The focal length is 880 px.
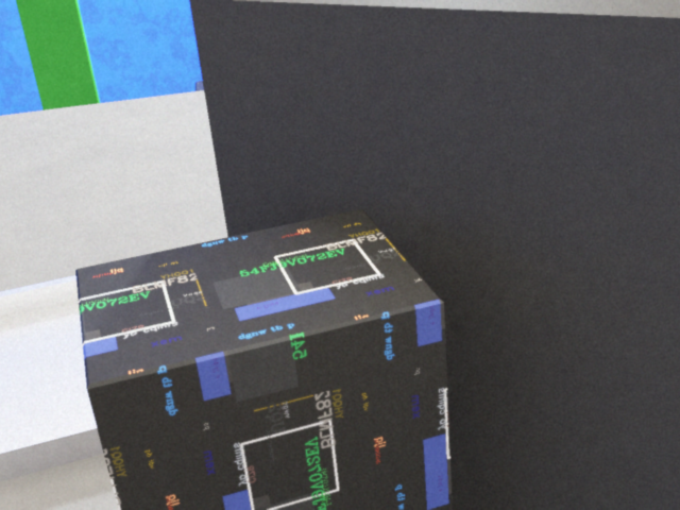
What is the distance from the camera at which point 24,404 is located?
0.50m

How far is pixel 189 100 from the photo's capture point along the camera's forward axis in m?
1.01

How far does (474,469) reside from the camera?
321 millimetres

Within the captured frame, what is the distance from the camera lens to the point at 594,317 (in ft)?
0.87

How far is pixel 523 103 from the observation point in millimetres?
249

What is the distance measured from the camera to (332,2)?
0.883 ft

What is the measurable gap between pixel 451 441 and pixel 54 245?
0.46 metres

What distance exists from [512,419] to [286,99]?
13.2cm

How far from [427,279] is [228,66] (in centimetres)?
9.8

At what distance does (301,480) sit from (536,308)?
0.09 m

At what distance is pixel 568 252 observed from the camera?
261mm

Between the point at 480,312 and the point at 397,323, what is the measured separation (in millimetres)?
72

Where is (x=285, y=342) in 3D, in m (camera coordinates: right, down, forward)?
(-0.013, 0.021, 0.216)

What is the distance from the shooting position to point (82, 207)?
0.76 m

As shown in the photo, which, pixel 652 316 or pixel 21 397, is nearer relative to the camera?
pixel 652 316

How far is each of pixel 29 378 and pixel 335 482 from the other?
33.6 centimetres

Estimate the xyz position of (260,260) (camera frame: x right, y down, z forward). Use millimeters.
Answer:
(-23, 2, 253)

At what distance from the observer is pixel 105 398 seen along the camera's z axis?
0.21 m

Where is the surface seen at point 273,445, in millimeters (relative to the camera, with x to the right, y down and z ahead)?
(-17, 49, 228)
